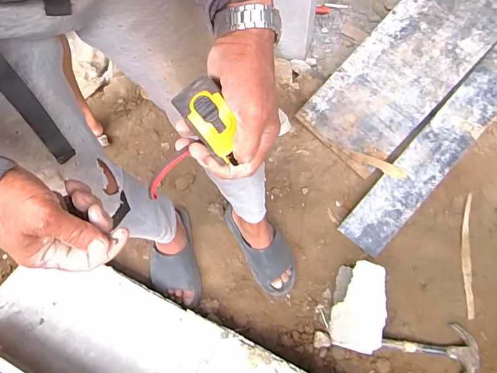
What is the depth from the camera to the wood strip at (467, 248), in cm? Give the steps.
Edges: (467, 196), (469, 320)
Actual span across the line of sight ~ 34.1 cm
Apparent span = sqrt((469 - 467)**2 + (320 - 196)**2) = 124 px
Focal length ~ 370 px
Distance = focal length * actual span / apparent span = 370 * 34.1 / 124 = 101.8 cm
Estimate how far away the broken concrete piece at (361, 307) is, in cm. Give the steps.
Edges: (368, 261), (352, 350)
Actual span across the line of sight ~ 21.6 cm
Apparent span = sqrt((368 - 352)**2 + (350 - 261)**2) = 90 px
Distance = focal length * actual span / apparent span = 370 * 21.6 / 90 = 88.8 cm
